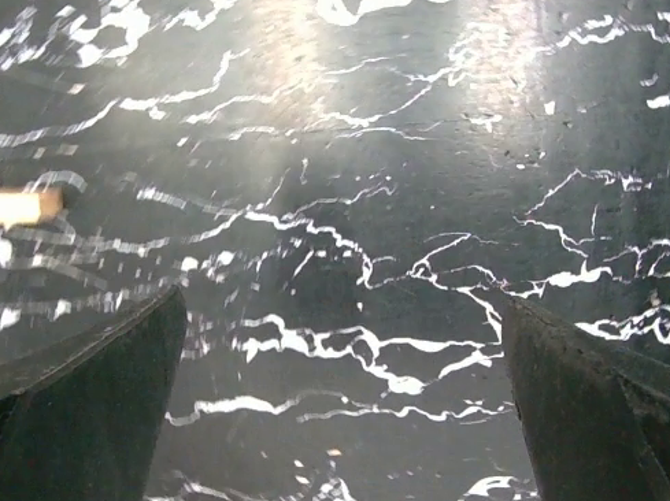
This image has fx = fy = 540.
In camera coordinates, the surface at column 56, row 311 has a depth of 0.32 m.
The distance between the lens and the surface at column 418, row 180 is 0.30 m.
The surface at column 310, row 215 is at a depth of 0.30 m.
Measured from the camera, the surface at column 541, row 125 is 0.29 m away.
